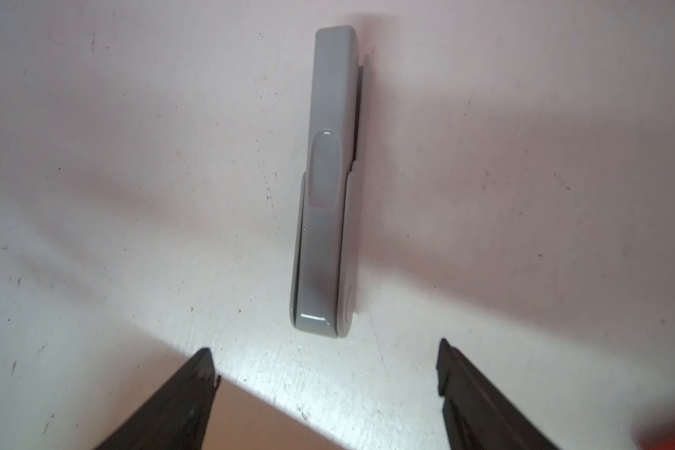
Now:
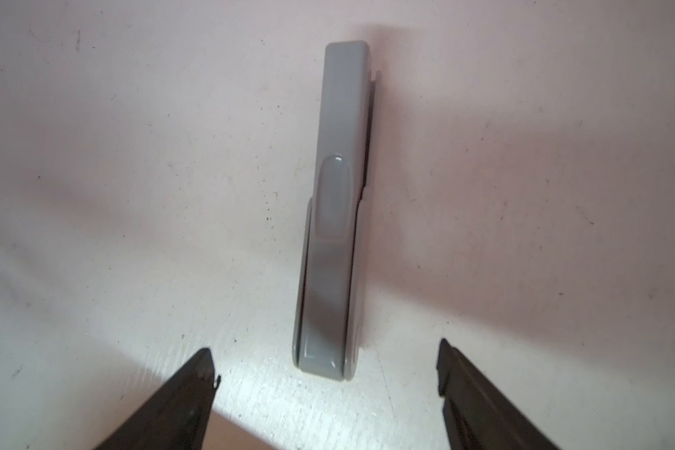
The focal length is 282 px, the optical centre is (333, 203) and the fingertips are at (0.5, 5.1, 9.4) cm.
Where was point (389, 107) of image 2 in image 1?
[377, 89]
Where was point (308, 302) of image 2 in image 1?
[303, 266]
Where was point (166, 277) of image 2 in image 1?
[176, 255]
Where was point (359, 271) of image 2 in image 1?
[350, 238]
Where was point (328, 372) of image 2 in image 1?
[323, 329]
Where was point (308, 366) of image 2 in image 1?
[304, 326]
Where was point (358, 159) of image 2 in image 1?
[347, 134]
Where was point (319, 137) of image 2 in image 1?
[310, 115]
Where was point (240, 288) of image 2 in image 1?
[243, 262]
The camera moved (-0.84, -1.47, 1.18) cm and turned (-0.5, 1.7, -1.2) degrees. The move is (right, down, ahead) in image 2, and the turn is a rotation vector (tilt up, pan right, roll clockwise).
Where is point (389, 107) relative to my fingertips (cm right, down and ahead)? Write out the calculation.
Match in image 1: (377, 89)
Lens distortion: small, but non-square pixels can throw off triangulation
Depth by eye ≈ 16.1 cm
Right of the camera ≈ 3.2 cm
Down from the camera ≈ -5.1 cm
Offset = (right, down, depth) - fingertips = (3.2, -5.1, 16.1) - (0.5, 5.1, 9.4) = (2.7, -10.2, 6.7) cm
Between the fingers? no
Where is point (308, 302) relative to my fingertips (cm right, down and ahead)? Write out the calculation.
Match in image 1: (303, 266)
Lens distortion: small
Corrected for the turn = (303, 266) rotated by (0.5, -1.7, 1.2) degrees = (293, 263)
Parallax in y = 263 - 302 = -39 px
Pixels from centre = 263 - 203 = 60 px
Depth = (focal length · move down - pixels from centre · move ahead) / parallax = (282 · (-1.47) - 60 · 1.18) / (-39) = (-414.54 - 70.8) / (-39) = -485.34 / (-39) = 12.4 cm
Right of the camera ≈ -1.1 cm
Down from the camera ≈ 4.1 cm
Offset = (right, down, depth) - fingertips = (-1.1, 4.1, 12.4) - (0.5, 5.1, 9.4) = (-1.6, -1.0, 3.0) cm
Between the fingers? no
